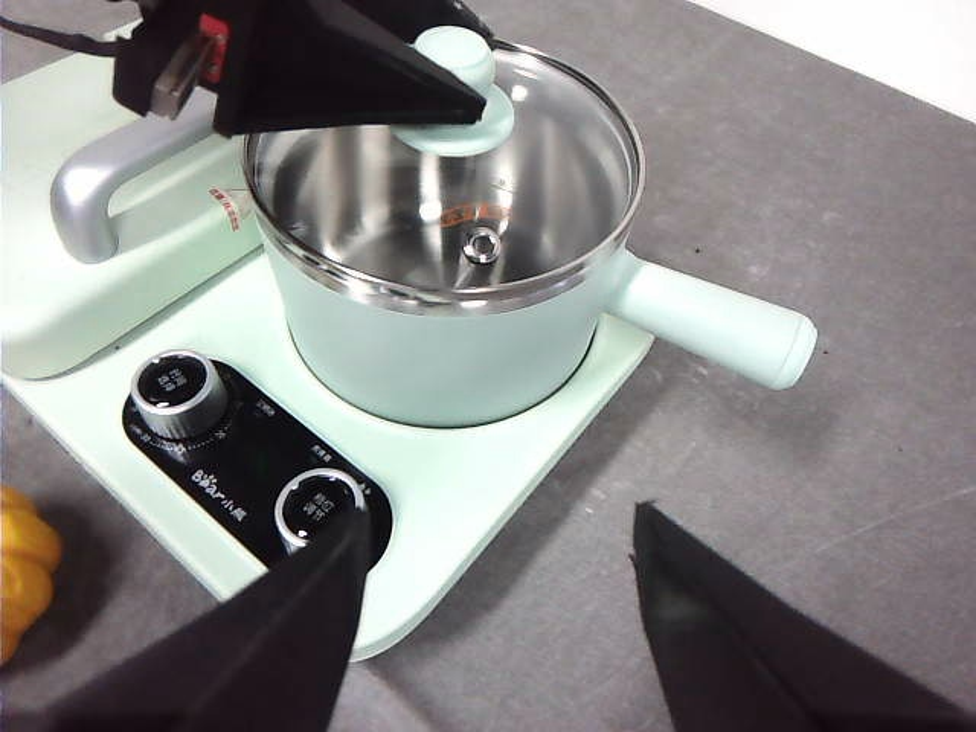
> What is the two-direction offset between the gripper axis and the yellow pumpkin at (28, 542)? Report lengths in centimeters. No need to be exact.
19 centimeters left / 10 centimeters down
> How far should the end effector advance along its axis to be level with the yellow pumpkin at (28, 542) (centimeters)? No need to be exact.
13 centimeters
